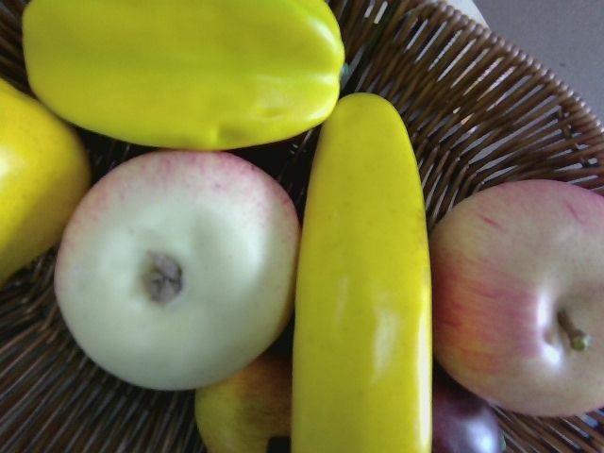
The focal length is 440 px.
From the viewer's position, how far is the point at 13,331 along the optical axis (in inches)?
7.02

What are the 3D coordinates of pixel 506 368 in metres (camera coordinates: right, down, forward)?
(0.062, 0.044, 0.134)

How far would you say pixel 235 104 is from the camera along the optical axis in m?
0.128

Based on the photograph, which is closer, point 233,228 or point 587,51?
point 233,228

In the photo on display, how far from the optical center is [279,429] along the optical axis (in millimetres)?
150

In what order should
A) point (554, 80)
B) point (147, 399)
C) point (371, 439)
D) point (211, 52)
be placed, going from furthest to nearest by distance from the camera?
1. point (147, 399)
2. point (554, 80)
3. point (211, 52)
4. point (371, 439)

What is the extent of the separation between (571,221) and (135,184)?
0.423ft

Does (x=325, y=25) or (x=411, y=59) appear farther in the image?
(x=411, y=59)

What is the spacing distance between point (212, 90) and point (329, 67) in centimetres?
3.7

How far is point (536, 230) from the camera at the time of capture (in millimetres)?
132

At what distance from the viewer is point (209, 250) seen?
120mm

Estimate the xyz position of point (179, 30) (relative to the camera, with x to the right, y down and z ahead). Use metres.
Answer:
(-0.035, -0.054, 0.122)

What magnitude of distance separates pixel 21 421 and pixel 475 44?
222mm

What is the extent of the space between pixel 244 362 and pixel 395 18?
132 millimetres

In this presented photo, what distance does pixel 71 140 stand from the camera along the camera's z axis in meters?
0.131

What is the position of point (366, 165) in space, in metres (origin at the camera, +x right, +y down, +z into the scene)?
(0.018, -0.017, 0.127)

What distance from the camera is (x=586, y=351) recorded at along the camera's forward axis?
13.4cm

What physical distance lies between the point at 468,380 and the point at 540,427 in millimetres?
82

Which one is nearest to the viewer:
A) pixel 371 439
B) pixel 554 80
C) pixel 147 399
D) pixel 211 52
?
pixel 371 439

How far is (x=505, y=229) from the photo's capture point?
136mm

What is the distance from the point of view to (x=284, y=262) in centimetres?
12.7

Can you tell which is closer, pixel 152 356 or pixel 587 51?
pixel 152 356

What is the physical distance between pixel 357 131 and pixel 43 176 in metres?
0.091
